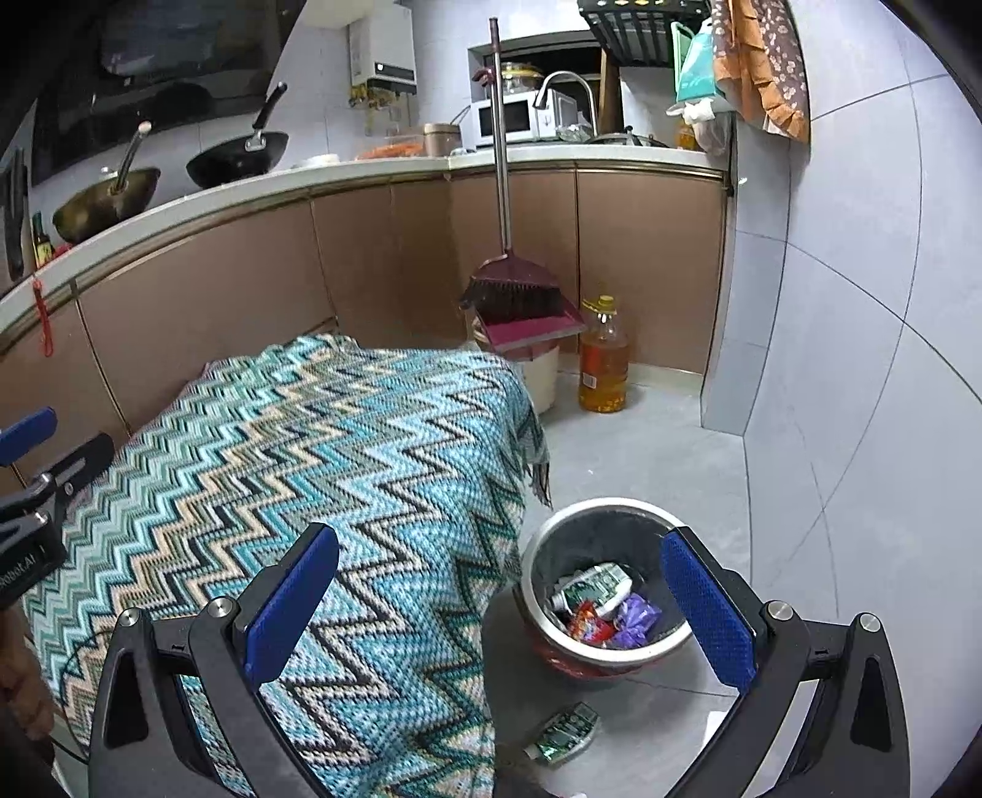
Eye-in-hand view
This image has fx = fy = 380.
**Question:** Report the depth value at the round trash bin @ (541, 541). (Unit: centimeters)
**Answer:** ~47.9 cm.

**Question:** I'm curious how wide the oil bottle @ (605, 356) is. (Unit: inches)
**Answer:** ~6.2 in.

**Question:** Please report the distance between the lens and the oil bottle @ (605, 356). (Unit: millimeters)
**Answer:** ~1058 mm.

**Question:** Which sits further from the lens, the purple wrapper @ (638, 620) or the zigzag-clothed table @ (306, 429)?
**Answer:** The purple wrapper.

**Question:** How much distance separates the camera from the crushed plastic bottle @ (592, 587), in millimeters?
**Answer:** ~537 mm.

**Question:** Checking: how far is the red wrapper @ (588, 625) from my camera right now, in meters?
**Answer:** ~0.469 m.

